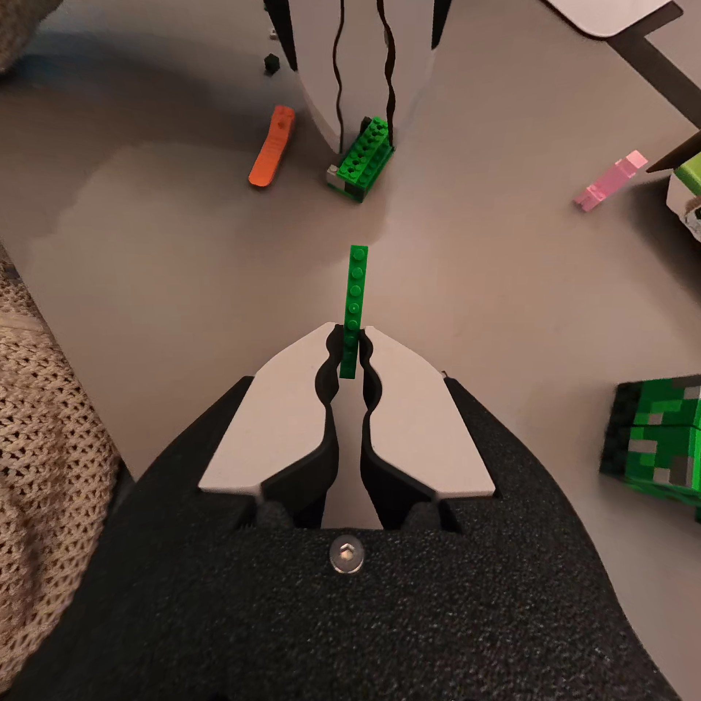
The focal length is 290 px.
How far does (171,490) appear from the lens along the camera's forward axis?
0.062m

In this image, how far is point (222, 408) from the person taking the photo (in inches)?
3.24

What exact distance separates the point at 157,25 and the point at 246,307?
0.275 meters

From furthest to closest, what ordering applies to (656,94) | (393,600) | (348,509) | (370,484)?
(656,94)
(348,509)
(370,484)
(393,600)

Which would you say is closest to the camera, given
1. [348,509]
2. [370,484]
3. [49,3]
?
[370,484]

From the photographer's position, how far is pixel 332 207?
0.228 meters

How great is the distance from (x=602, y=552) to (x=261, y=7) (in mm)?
512

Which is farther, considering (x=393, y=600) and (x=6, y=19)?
(x=6, y=19)

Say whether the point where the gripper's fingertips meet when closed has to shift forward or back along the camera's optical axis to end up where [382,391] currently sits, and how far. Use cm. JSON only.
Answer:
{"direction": "back", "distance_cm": 5.4}

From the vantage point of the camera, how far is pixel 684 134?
28.5 centimetres

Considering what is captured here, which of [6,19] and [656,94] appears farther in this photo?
[656,94]

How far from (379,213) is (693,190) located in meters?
0.235

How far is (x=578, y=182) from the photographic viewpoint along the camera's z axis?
0.845 ft

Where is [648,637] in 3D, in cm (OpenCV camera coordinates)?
(17.7, 17.1, 17.5)

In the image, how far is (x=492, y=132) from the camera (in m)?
0.262

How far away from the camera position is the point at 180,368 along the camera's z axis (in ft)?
0.616

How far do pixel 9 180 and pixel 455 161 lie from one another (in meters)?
0.334

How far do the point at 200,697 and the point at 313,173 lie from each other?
0.885 feet

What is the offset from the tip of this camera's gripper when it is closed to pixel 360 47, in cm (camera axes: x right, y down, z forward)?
(1.0, -27.0, 12.8)

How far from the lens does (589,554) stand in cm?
5.3

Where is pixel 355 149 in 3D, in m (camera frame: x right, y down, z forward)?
(0.003, -0.152, 0.222)

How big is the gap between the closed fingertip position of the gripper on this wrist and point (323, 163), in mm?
171

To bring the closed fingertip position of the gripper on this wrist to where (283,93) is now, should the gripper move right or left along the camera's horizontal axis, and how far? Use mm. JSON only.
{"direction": "left", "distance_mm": 57}

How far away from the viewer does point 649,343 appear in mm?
225

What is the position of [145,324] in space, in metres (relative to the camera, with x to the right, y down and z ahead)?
(-0.134, -0.017, 0.192)

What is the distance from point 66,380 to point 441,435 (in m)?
0.267

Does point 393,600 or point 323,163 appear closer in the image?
point 393,600
